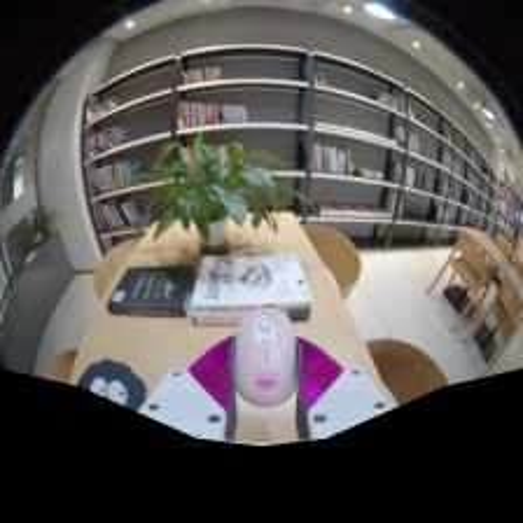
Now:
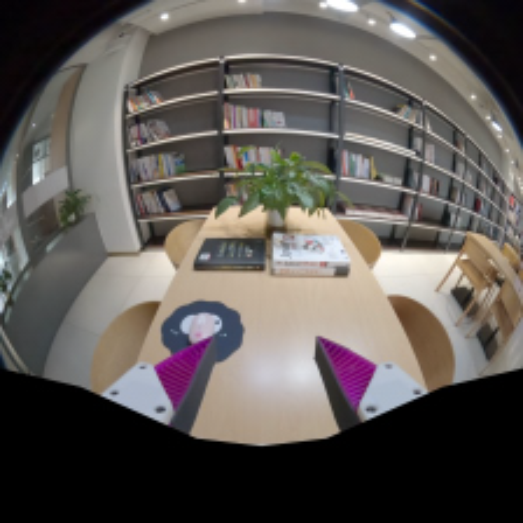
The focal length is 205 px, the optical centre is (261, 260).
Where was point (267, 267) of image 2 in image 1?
[188, 312]
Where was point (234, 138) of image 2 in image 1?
[191, 139]
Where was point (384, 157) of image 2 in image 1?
[362, 149]
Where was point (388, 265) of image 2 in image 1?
[371, 267]
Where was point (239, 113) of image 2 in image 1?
[195, 110]
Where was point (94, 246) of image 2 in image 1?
[61, 265]
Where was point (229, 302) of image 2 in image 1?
[137, 366]
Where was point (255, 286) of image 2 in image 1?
[170, 341]
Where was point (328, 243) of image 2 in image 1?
[280, 270]
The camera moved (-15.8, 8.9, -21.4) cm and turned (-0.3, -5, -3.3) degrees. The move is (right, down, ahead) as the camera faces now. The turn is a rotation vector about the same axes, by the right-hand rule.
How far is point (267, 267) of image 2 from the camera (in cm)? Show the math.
In image 1: (188, 312)
Lens distortion: small
Corrected for the turn = (188, 312) rotated by (0.3, 5, 3.3) degrees = (205, 306)
Disparity in x = 205 - 267 = -62 px
Pixels from centre = 205 - 261 = -56 px
Depth = (focal length · move right - pixels from centre · move ahead) / disparity = (205 · (-15.8) - (-56) · (-21.4)) / (-62) = (-3239 - 1198.4) / (-62) = -4437.4 / (-62) = 71.6 cm
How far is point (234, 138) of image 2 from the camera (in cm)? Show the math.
In image 1: (191, 139)
Lens distortion: too large to triangulate
Estimated depth ≈ 186.2 cm
